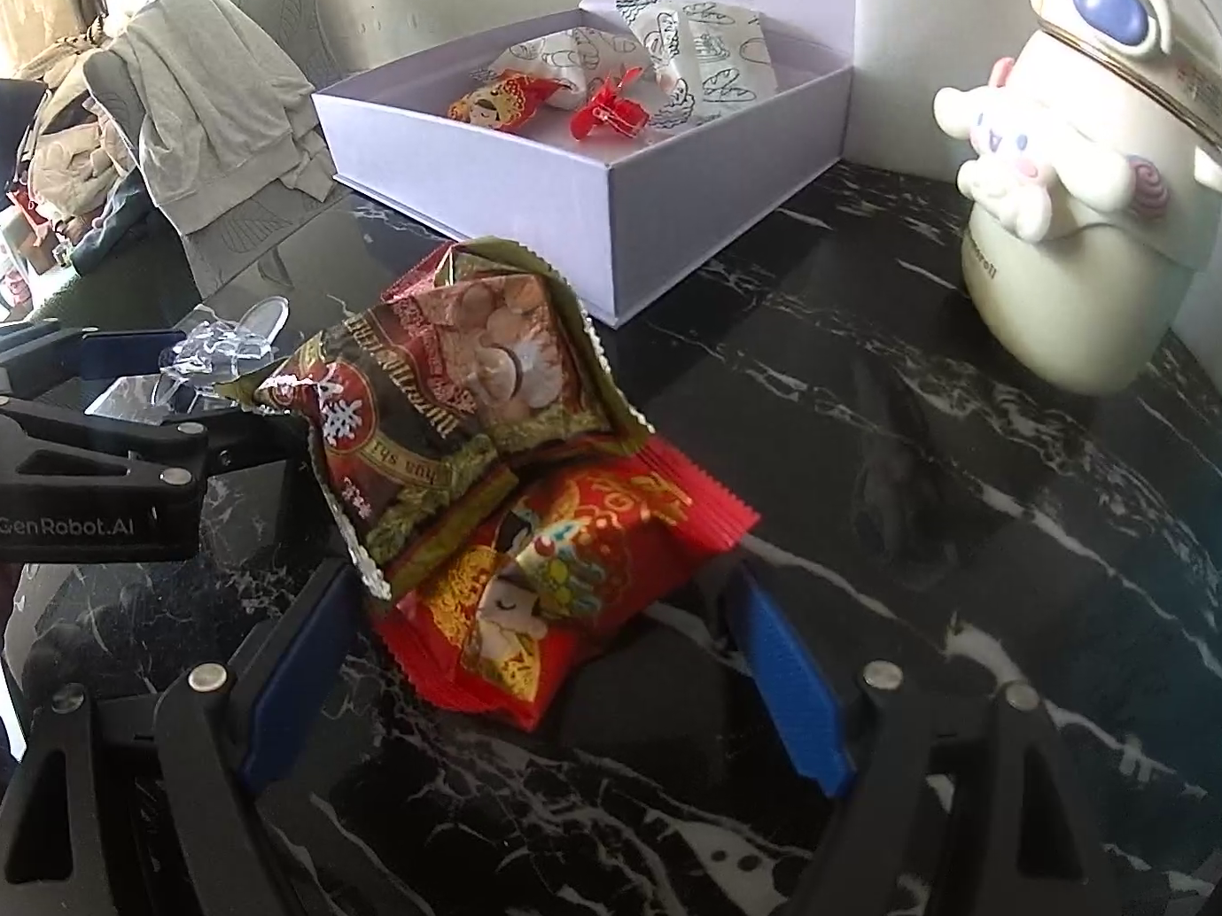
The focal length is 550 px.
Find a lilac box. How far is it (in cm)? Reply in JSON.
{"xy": [624, 218], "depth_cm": 15.1}
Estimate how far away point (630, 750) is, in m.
0.100
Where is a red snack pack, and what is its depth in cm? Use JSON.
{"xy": [594, 542], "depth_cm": 10.3}
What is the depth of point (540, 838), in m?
0.089
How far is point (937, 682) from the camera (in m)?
0.094
